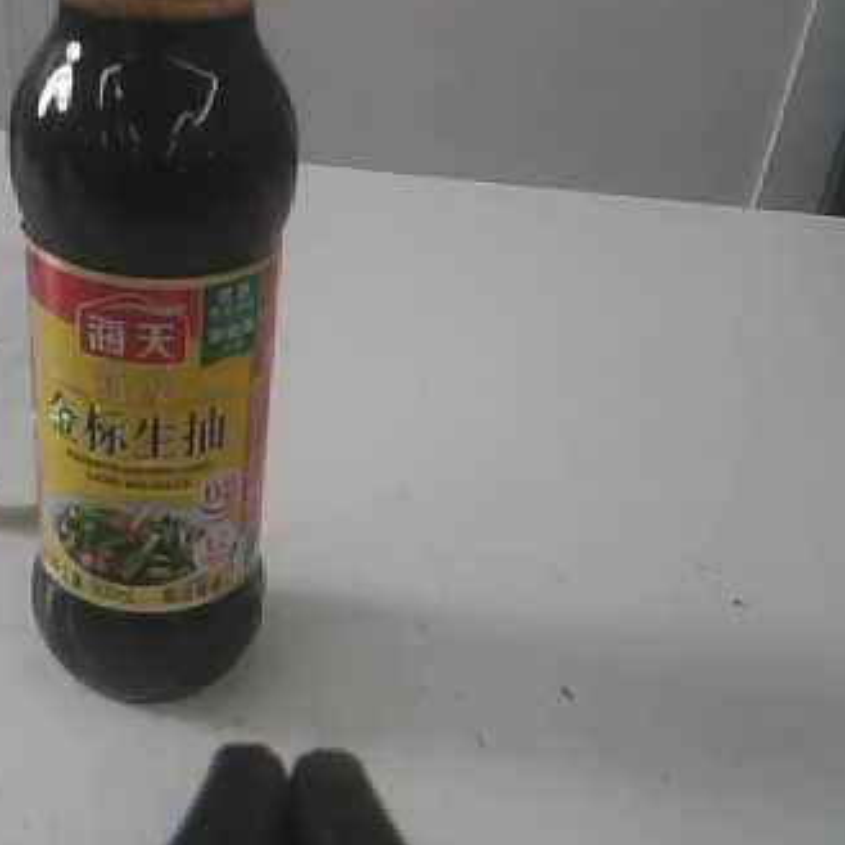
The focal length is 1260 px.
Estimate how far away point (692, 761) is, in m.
0.35
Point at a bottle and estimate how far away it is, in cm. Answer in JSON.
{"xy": [150, 119], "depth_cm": 25.0}
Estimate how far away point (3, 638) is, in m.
0.37
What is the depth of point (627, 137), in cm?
109.0
